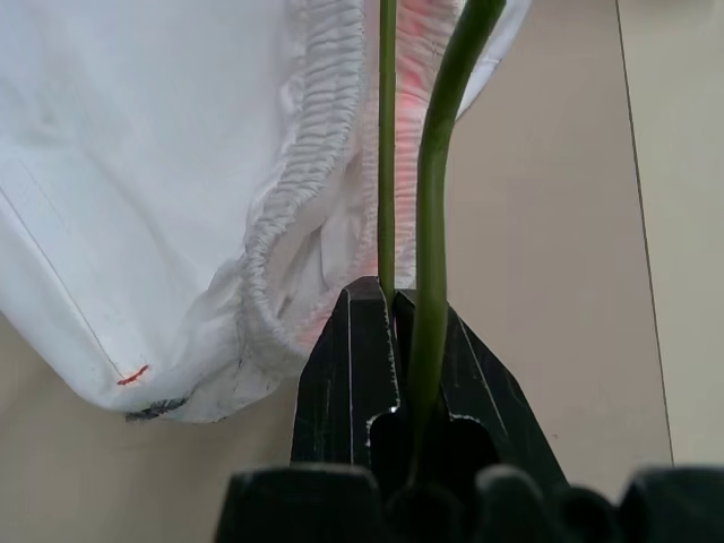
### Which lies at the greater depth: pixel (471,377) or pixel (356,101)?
pixel (356,101)

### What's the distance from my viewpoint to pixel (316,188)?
11.9 cm

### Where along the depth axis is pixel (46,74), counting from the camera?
14.0 cm

